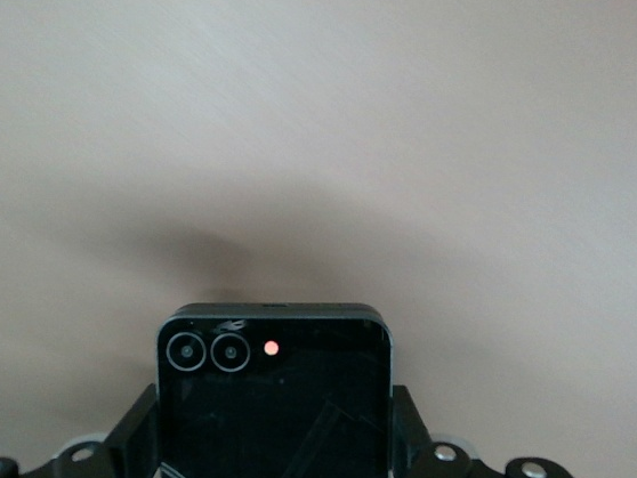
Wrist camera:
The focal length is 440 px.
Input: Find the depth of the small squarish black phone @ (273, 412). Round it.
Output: roughly 13 cm
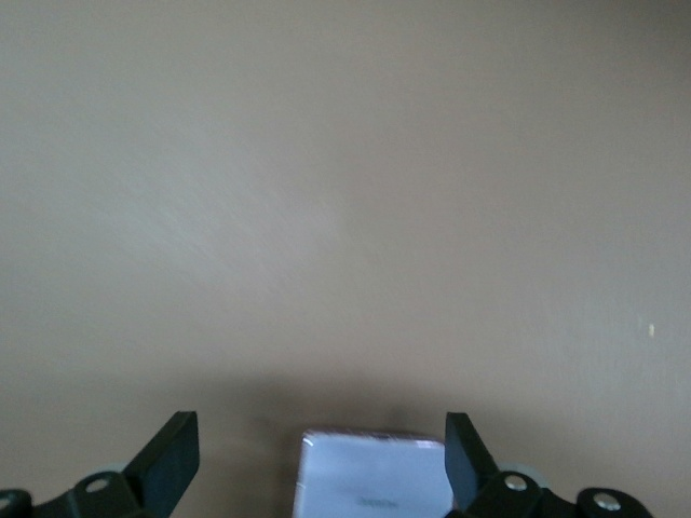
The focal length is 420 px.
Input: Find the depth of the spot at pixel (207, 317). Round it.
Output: roughly 21 cm
